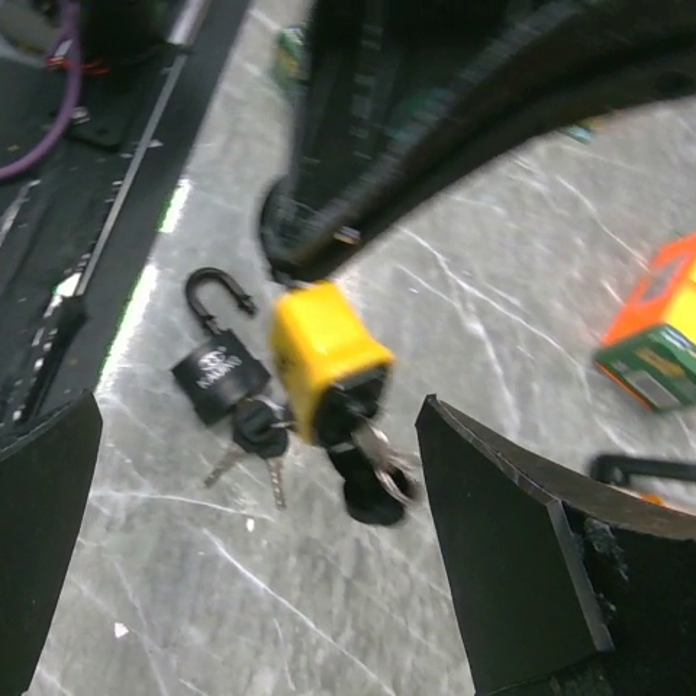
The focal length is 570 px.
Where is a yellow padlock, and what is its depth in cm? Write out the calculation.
Location: (334, 369)
Opposite edges: (308, 286), (357, 425)
Size in pixels = √((357 − 308)² + (425 − 286)²) = 147 px
Real size ≈ 4.5 cm
Distance from the camera = focal length × real size / size in pixels = 570 × 4.5 / 147 = 17.4 cm
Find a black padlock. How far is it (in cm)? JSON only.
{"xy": [218, 376], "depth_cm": 39.0}
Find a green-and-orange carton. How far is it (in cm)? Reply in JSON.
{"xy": [666, 344], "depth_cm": 40.4}
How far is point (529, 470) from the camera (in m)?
0.095
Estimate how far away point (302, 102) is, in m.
0.174
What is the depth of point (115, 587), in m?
0.373
